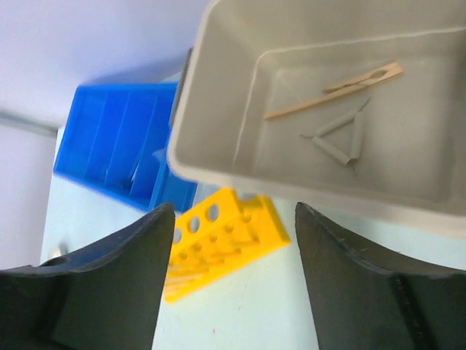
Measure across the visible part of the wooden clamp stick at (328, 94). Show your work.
Real size ≈ 17.6 cm
Edges: (266, 118), (401, 67)
Size in the image = √((401 - 266)² + (118 - 67)²) = 144 px
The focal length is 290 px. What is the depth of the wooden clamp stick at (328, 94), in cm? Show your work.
Depth = focal length · real size / size in the image = 290 · 17.6 / 144 = 35.4 cm
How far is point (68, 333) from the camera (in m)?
0.06
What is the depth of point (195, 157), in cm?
32.8
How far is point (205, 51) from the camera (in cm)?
32.1
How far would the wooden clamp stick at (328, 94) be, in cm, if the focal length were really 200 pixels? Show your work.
Depth = focal length · real size / size in the image = 200 · 17.6 / 144 = 24.4 cm
